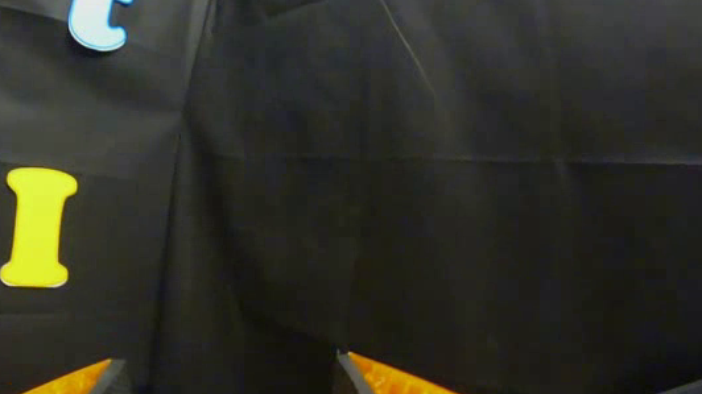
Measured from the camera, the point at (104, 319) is 30.8 cm away.
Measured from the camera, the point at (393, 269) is 24.9 cm away.
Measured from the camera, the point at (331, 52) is 28.6 cm away.
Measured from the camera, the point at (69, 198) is 27.8 cm away.
